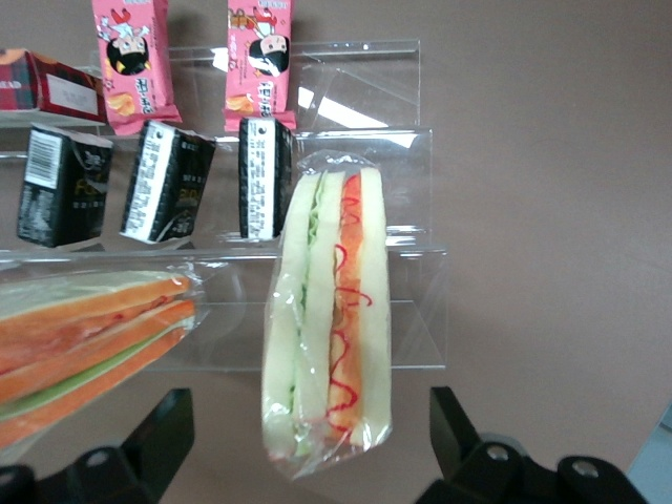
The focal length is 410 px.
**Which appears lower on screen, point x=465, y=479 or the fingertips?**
point x=465, y=479

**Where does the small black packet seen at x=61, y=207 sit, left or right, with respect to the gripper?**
left

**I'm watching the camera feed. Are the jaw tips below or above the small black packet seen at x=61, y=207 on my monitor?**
below

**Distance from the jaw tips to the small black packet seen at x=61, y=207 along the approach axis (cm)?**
10.9

